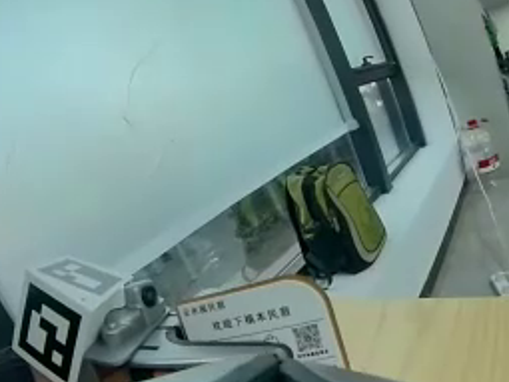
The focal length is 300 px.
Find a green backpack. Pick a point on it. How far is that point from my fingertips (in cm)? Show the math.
Where the fingertips would meet: at (264, 351), depth ≈ 10.7 cm
Green backpack: at (336, 215), depth ≈ 98.7 cm
Forward = object depth - fingertip depth = 98.7 - 10.7 = 88.0 cm
Right of the fingertips ≈ 18.2 cm
Down from the fingertips ≈ -3.5 cm
Distance = sqrt(forward^2 + right^2 + down^2) = sqrt(88.0^2 + 18.2^2 + (-3.5)^2) = 89.9 cm
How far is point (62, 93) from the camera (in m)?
0.653
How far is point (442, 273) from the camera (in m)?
1.388
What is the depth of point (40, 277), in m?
0.165
